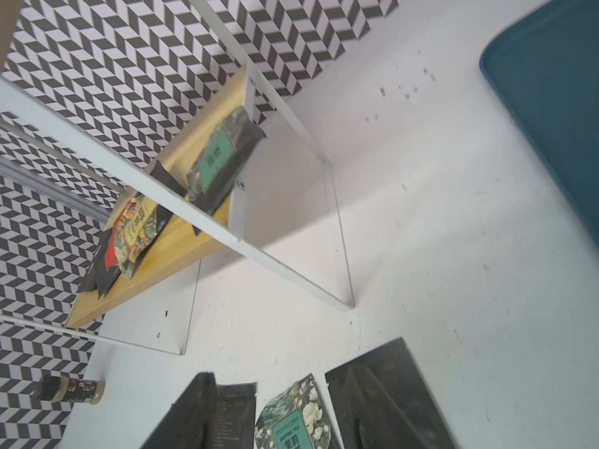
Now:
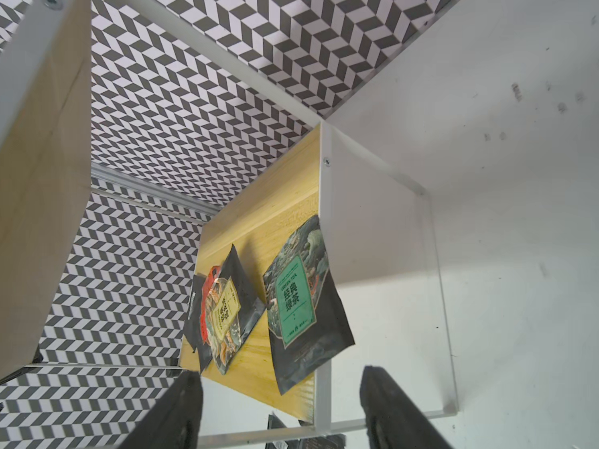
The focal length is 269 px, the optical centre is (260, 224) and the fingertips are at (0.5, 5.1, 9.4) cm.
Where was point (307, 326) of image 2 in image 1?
[227, 159]
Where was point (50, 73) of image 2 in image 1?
out of view
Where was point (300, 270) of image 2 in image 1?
[224, 136]
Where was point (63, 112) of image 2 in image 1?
out of view
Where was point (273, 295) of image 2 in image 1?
[196, 172]
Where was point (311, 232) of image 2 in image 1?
[236, 110]
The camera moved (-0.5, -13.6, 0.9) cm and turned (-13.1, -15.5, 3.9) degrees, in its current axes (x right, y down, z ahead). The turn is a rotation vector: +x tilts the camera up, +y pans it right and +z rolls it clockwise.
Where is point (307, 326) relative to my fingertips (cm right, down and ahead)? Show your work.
In image 1: (227, 159)
Lens distortion: small
Without the rotation = (227, 159) rotated by (13.1, 15.5, -3.9) degrees = (294, 88)
Shift in y = 88 − 326 = -238 px
Pixels from centre = 88 − 224 = -136 px
Depth = (focal length × move down − pixels from centre × move ahead) / shift = (269 × (-13.6) − (-136) × 0.9) / (-238) = (-3658.4 − (-122.4)) / (-238) = -3536 / (-238) = 14.9 cm
Right of the camera ≈ 2.6 cm
Down from the camera ≈ 5.3 cm
From the fingertips = (right, down, depth) − fingertips = (2.6, 5.3, 14.9) − (0.5, 5.1, 9.4) = (2.1, 0.2, 5.5) cm
Is that point where the fingertips would close? no
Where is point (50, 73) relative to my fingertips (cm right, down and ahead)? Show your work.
In image 1: out of view, so can't triangulate
Depth ≈ 12.5 cm
Right of the camera ≈ -9.8 cm
Down from the camera ≈ -6.6 cm
From the fingertips = (right, down, depth) − fingertips = (-9.8, -6.6, 12.5) − (0.5, 5.1, 9.4) = (-10.3, -11.7, 3.1) cm
Is that point where the fingertips would close? no
